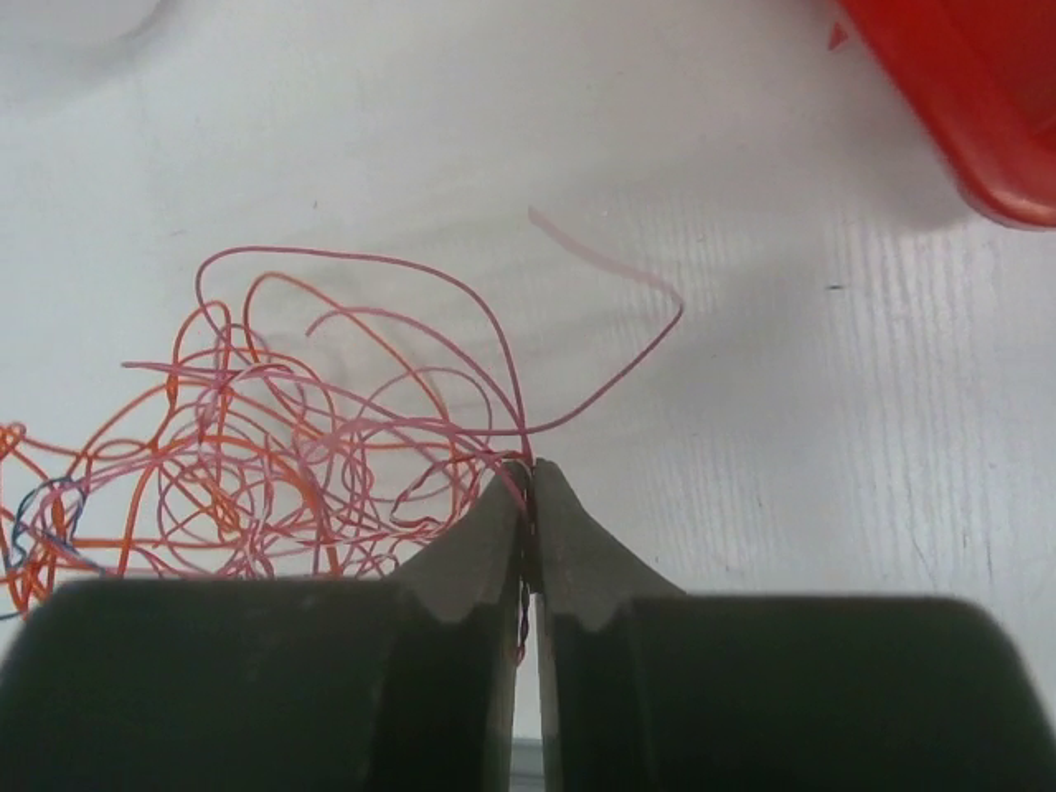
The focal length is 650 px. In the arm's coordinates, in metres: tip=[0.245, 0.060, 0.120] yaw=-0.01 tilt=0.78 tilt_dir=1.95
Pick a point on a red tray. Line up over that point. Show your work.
Red tray: at (974, 61)
Where the gripper would land: (642, 390)
Offset right in the image ≈ 0.091 m
Offset up in the image ≈ 0.095 m
Image right, in the arm's axes = (cos(yaw), sin(yaw)) = (cos(-0.01), sin(-0.01)) = (1.000, -0.010)
Image up, in the arm's axes = (-sin(yaw), cos(yaw)) = (0.010, 1.000)
Move = offset right · image right + offset up · image up = 0.091 · (1.000, -0.010) + 0.095 · (0.010, 1.000) = (0.092, 0.094) m
New position = tip + move = (0.245, 0.060) + (0.092, 0.094) = (0.337, 0.154) m
Distance to move = √(0.092² + 0.094²) = 0.132 m
Lined up already (within 0.02 m)? 0.132 ≥ 0.02, so no
